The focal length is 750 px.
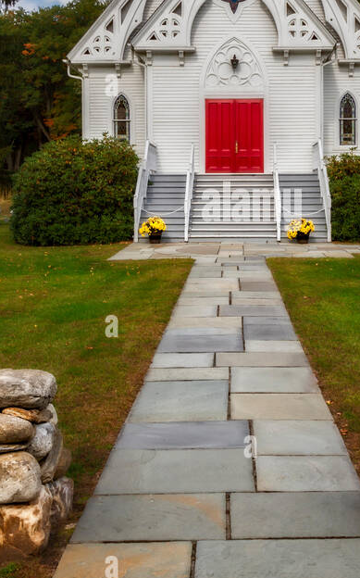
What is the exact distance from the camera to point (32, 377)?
4.34m

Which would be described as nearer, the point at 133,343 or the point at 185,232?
the point at 133,343

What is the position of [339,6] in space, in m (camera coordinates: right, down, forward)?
(5.17, -9.18, 23.49)

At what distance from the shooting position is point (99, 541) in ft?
13.7

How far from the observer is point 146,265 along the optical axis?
14.3m

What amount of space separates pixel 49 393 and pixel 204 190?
17172mm

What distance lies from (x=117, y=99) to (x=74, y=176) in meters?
6.92

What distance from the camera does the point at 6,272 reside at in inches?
550

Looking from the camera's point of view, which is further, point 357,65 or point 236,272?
point 357,65

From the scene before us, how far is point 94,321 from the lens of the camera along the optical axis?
9.61 metres

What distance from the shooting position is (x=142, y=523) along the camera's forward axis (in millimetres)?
4354

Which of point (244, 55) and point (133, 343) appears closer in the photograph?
point (133, 343)

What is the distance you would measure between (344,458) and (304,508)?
0.79 metres

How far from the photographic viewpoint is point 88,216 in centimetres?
1869

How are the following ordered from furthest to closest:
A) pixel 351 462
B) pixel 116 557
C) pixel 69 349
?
pixel 69 349 → pixel 351 462 → pixel 116 557

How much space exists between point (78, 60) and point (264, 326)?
56.3 feet

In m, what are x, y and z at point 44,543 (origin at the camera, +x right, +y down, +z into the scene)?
(-0.71, 1.34, 4.13)

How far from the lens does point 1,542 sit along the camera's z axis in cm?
403

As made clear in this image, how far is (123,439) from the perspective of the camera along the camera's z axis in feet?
18.6

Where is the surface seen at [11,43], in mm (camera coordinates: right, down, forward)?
(-6347, -9344, 28593)

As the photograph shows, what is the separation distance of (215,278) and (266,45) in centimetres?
1203

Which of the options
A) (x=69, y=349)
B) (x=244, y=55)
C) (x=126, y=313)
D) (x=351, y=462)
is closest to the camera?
(x=351, y=462)

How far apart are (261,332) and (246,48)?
50.7 ft
